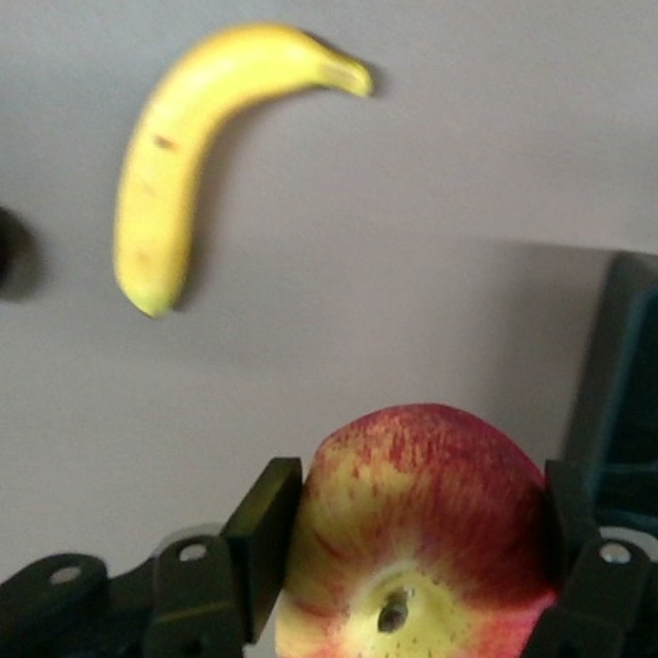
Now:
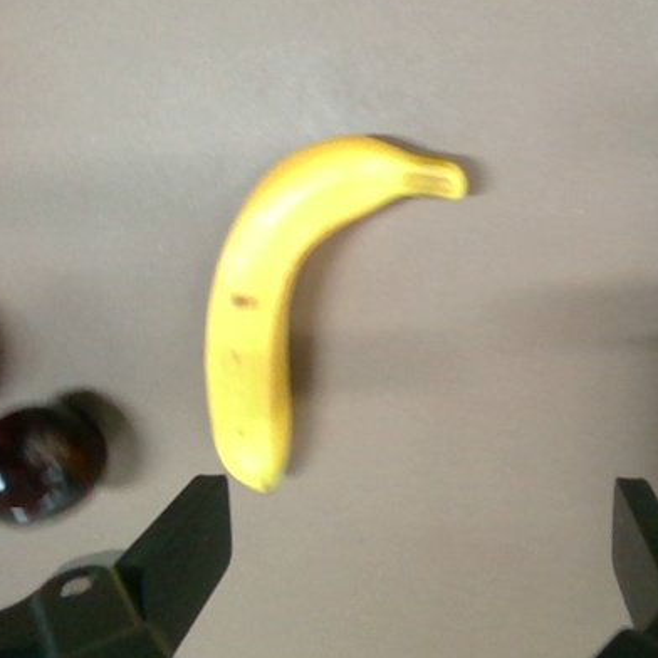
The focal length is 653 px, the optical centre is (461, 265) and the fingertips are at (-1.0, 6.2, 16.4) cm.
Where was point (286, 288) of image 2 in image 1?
[205, 141]
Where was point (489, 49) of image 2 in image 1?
out of view
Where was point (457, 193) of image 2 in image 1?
[360, 91]
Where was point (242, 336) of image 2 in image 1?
[158, 173]
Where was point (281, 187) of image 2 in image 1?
[213, 55]
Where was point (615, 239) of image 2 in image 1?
[482, 155]
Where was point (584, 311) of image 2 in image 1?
[449, 209]
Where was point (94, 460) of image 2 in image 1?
out of view
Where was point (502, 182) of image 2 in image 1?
[400, 91]
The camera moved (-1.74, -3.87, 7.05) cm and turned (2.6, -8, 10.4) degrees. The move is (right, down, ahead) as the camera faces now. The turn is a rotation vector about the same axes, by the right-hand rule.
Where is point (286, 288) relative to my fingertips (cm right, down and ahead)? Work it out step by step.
In image 1: (205, 141)
Lens distortion: small
Without the rotation = (205, 141) rotated by (-2.6, 8, -10.4) degrees = (292, 214)
Parallax in y = 214 − 288 = -74 px
Pixels from centre = 214 − 265 = -51 px
Depth = (focal length × move down − pixels from centre × move ahead) ÷ parallax = (653 × (-3.87) − (-51) × 7.05) ÷ (-74) = (-2527.11 − (-359.55)) ÷ (-74) = -2167.56 ÷ (-74) = 29.3 cm
Right of the camera = (x − centre x) × depth ÷ focal length = (286 − 461) × 29.3 ÷ 653 = -7.9 cm
Down from the camera = (y − centre y) × depth ÷ focal length = (288 − 265) × 29.3 ÷ 653 = 1.0 cm
Offset = (right, down, depth) − fingertips = (-7.9, 1.0, 29.3) − (-1.0, 6.2, 16.4) = (-6.9, -5.2, 12.9) cm
Between the fingers? no
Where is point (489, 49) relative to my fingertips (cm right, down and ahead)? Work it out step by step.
In image 1: out of view, so can't triangulate
Depth ≈ 28.4 cm
Right of the camera = (x − centre x) × depth ÷ focal length = (489 − 461) × 28.4 ÷ 653 = 1.2 cm
Down from the camera = (y − centre y) × depth ÷ focal length = (49 − 265) × 28.4 ÷ 653 = -9.4 cm
Offset = (right, down, depth) − fingertips = (1.2, -9.4, 28.4) − (-1.0, 6.2, 16.4) = (2.2, -15.6, 12.0) cm
Between the fingers? no
